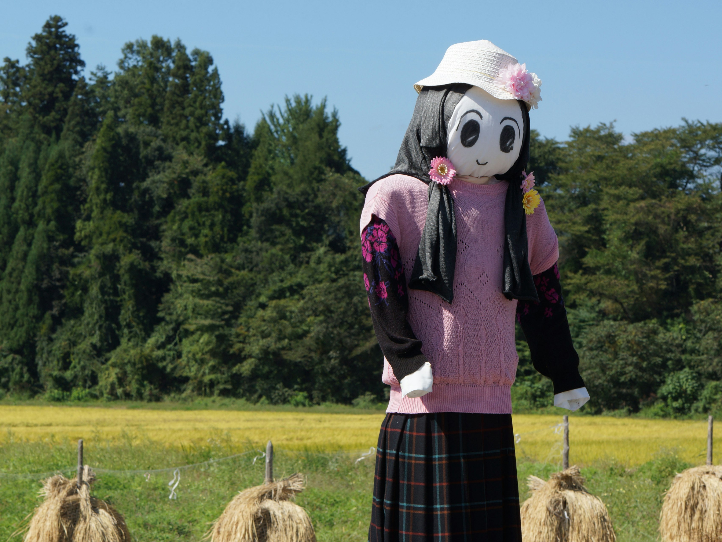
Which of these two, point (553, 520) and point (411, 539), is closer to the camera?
point (411, 539)

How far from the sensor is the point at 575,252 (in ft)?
197

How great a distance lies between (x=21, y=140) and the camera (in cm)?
7589

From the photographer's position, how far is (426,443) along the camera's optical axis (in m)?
5.28

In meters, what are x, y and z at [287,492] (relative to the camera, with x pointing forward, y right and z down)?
(10.88, -0.49, 1.47)

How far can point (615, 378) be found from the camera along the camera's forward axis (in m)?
51.5

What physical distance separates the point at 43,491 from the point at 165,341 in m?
56.7

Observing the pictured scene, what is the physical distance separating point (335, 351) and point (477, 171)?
174 ft

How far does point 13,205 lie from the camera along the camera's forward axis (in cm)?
7139

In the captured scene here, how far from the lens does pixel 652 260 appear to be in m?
56.0

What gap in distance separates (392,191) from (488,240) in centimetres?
37

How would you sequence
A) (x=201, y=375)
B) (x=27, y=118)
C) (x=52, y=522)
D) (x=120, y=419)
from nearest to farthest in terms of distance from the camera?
(x=52, y=522)
(x=120, y=419)
(x=201, y=375)
(x=27, y=118)

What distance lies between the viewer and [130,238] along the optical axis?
231 ft

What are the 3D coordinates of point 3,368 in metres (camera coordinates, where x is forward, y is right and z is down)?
(65.82, -14.39, 3.92)

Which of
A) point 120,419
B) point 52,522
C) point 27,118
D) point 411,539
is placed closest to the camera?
point 411,539

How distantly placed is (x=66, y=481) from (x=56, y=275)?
5993 centimetres

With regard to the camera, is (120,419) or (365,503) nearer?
(365,503)

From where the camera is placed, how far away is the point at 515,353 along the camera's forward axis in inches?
214

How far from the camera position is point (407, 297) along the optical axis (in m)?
5.27

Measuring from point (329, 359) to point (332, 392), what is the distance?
4.39 feet

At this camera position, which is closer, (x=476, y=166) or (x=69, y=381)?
(x=476, y=166)

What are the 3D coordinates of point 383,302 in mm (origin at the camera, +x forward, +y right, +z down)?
(5148, 70, 100)

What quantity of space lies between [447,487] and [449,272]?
68cm
